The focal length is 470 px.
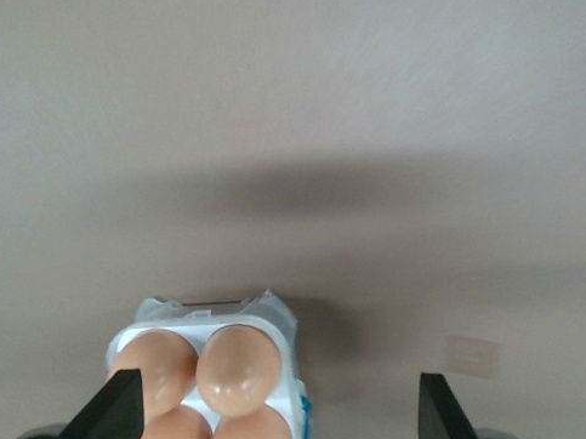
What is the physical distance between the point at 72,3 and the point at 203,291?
18.2 cm

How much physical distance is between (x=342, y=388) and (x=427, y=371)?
51 millimetres

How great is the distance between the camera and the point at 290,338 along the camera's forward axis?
0.267 metres

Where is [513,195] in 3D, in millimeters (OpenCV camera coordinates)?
(118, -13, 243)

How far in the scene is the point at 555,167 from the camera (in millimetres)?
237

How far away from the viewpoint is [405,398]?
276 millimetres

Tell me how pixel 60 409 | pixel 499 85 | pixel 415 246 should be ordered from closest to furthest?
pixel 499 85 → pixel 415 246 → pixel 60 409

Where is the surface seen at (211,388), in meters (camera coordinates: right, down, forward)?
(-0.040, 0.083, 0.233)

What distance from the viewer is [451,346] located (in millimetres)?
265

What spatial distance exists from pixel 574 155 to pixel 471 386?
140 millimetres

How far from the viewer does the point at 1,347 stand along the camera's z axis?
0.323m

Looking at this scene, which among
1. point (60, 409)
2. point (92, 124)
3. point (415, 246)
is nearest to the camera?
point (415, 246)

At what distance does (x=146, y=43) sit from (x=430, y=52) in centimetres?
15.6

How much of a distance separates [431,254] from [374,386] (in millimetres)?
87

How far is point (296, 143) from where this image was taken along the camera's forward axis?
26.0 cm

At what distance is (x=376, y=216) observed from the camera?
0.259m

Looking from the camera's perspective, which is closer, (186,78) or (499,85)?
(499,85)

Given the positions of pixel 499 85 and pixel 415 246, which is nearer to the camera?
pixel 499 85

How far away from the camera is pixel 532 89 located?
9.13 inches

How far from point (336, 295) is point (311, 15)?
155 mm

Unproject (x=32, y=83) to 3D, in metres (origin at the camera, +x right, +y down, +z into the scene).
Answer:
(-0.154, -0.081, 0.283)

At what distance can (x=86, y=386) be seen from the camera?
316 mm
